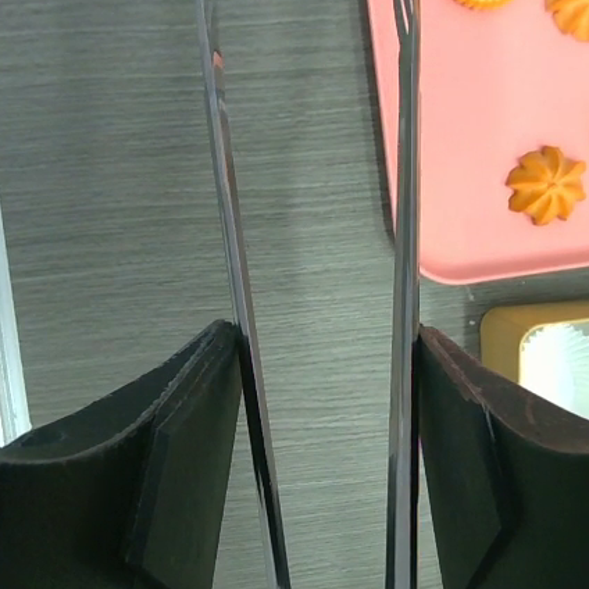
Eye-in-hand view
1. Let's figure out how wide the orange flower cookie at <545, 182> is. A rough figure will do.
Just about 4cm.
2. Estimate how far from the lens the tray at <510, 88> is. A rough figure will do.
Close to 29cm.
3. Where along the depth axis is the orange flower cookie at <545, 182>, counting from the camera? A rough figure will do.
About 29cm from the camera.
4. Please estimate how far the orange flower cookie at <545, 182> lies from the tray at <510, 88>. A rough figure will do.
My estimate is 5cm.
